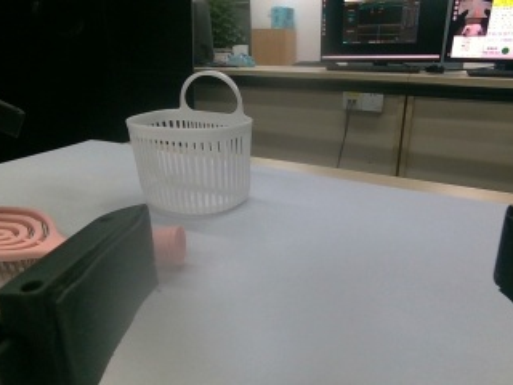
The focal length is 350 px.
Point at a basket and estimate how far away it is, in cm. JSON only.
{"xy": [189, 143], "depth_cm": 33.2}
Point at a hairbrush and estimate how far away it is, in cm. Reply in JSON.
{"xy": [4, 236], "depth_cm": 26.4}
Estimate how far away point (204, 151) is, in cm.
33.8
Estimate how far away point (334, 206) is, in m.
0.39
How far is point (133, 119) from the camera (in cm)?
38.9
